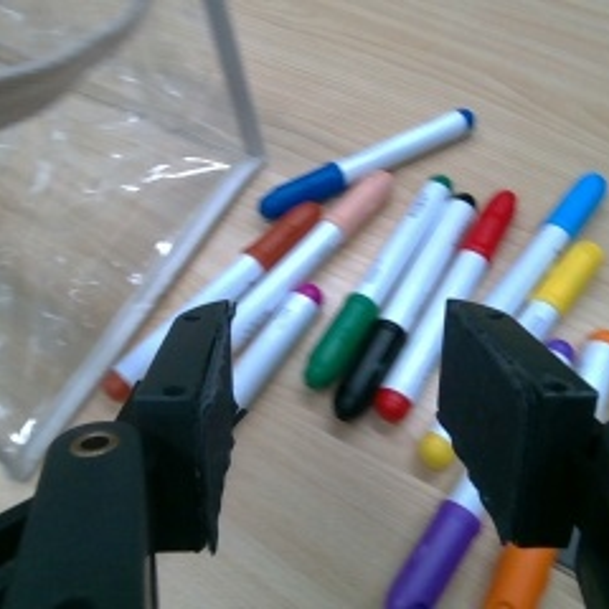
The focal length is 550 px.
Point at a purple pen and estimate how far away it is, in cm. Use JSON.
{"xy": [427, 569], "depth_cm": 19.7}
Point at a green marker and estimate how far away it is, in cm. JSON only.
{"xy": [333, 353], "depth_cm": 23.7}
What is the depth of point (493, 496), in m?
0.080
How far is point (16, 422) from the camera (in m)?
0.240
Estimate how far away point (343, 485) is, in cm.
22.2
